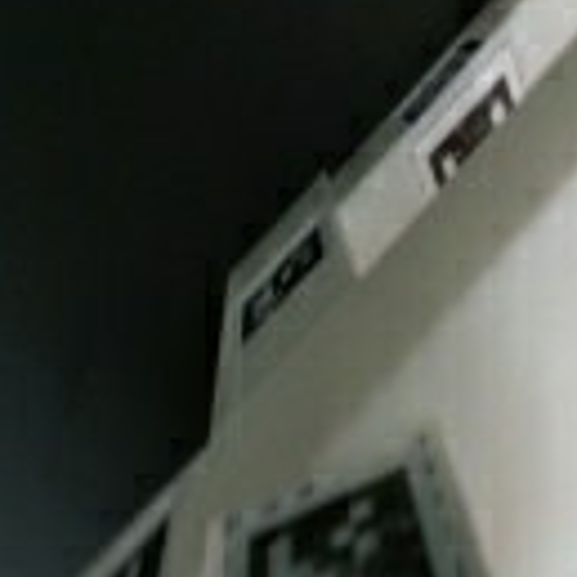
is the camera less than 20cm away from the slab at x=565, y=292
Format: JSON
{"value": true}
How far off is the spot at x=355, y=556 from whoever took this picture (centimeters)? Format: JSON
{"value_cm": 7.9}
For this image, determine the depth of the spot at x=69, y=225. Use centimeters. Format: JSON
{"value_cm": 18.9}
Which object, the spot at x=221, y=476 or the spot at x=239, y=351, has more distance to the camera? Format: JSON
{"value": "spot at x=239, y=351"}
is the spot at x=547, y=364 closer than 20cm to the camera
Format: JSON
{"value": true}
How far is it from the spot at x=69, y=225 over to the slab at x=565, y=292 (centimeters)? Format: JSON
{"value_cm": 13.4}
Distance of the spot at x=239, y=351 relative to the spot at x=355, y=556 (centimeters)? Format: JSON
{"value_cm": 7.4}
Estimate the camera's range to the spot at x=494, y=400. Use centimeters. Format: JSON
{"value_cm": 9.4}
